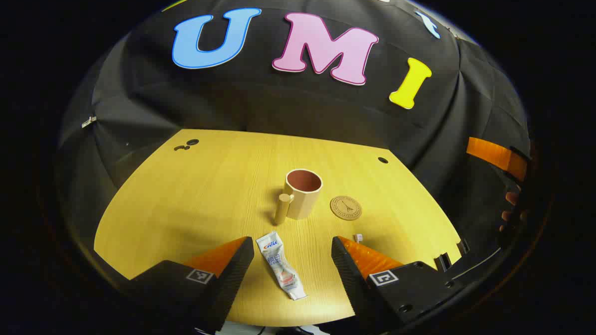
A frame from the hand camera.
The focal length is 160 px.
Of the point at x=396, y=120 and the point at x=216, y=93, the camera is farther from the point at x=396, y=120.
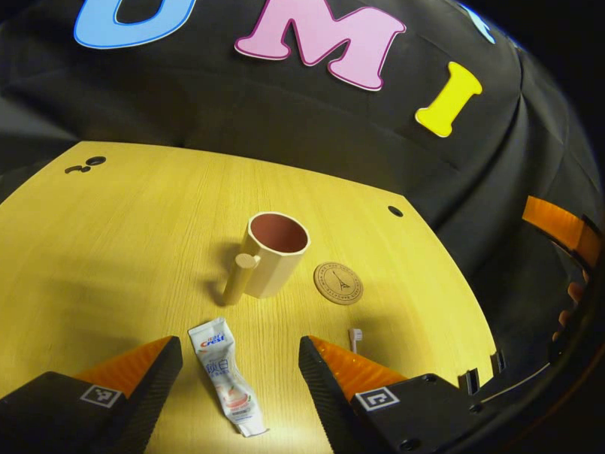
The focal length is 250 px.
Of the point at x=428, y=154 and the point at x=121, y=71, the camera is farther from the point at x=428, y=154.
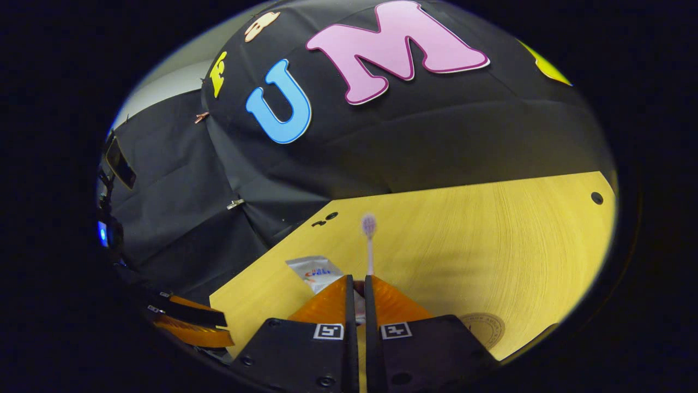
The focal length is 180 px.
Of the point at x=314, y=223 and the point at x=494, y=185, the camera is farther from the point at x=314, y=223.
